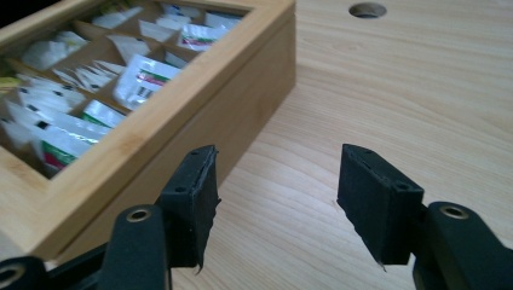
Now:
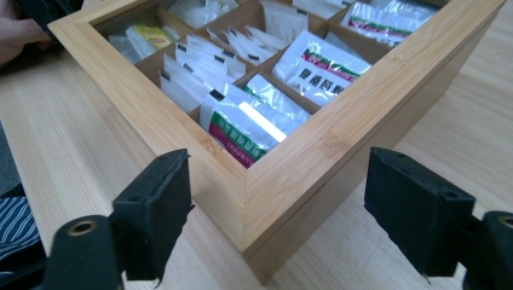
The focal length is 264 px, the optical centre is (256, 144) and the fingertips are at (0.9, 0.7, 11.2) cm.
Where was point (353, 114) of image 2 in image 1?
[155, 113]
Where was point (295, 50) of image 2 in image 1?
[130, 72]
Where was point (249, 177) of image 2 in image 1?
[50, 187]
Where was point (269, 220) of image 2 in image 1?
[59, 219]
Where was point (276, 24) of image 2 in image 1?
[129, 54]
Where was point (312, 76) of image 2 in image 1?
[147, 92]
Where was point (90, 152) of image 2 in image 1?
out of view
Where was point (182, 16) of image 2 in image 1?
[36, 61]
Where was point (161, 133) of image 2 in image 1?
out of view
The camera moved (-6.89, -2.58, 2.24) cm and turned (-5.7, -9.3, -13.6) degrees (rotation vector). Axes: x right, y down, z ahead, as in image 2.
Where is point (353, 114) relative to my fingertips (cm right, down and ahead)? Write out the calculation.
Same point in image 1: (155, 113)
Lens distortion: small
With the camera's turn undone = (155, 113) rotated by (5.7, 9.3, 13.6) degrees = (213, 71)
Disparity in x = 213 − 353 = -140 px
Pixels from centre = 213 − 256 = -43 px
Depth = (focal length × move right − pixels from centre × move ahead) ÷ disparity = (264 × (-6.89) − (-43) × 2.24) ÷ (-140) = (-1818.96 − (-96.32)) ÷ (-140) = -1722.64 ÷ (-140) = 12.3 cm
Right of the camera = (x − centre x) × depth ÷ focal length = (353 − 256) × 12.3 ÷ 264 = 4.5 cm
Down from the camera = (y − centre y) × depth ÷ focal length = (114 − 144) × 12.3 ÷ 264 = -1.4 cm
From the fingertips = (right, down, depth) − fingertips = (4.5, -1.4, 12.3) − (0.9, 0.7, 11.2) = (3.6, -2.1, 1.1) cm
Is that point where the fingertips would close? no
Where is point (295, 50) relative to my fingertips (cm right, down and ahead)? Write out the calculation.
Same point in image 1: (130, 72)
Lens distortion: small
With the camera's turn undone = (130, 72) rotated by (5.7, 9.3, 13.6) degrees = (198, 26)
Disparity in x = 198 − 295 = -97 px
Pixels from centre = 198 − 256 = -58 px
Depth = (focal length × move right − pixels from centre × move ahead) ÷ disparity = (264 × (-6.89) − (-58) × 2.24) ÷ (-97) = (-1818.96 − (-129.92)) ÷ (-97) = -1689.04 ÷ (-97) = 17.4 cm
Right of the camera = (x − centre x) × depth ÷ focal length = (295 − 256) × 17.4 ÷ 264 = 2.6 cm
Down from the camera = (y − centre y) × depth ÷ focal length = (50 − 144) × 17.4 ÷ 264 = -6.2 cm
From the fingertips = (right, down, depth) − fingertips = (2.6, -6.2, 17.4) − (0.9, 0.7, 11.2) = (1.7, -6.9, 6.2) cm
Is that point where the fingertips would close? no
